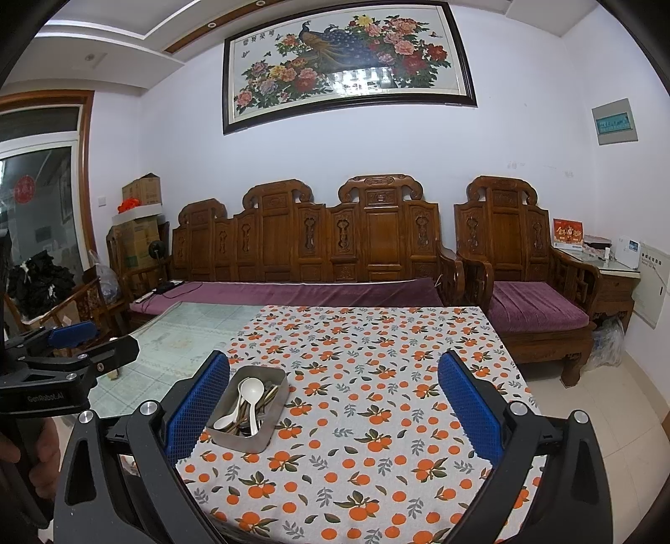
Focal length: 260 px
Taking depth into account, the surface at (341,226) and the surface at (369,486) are 1451 millimeters apart.
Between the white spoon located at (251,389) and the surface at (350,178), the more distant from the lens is the surface at (350,178).
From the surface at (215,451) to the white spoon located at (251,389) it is 174 millimeters.
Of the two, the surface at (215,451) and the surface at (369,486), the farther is the surface at (215,451).
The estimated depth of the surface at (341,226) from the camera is 1596 millimeters.
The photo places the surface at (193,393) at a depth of 81 millimeters.
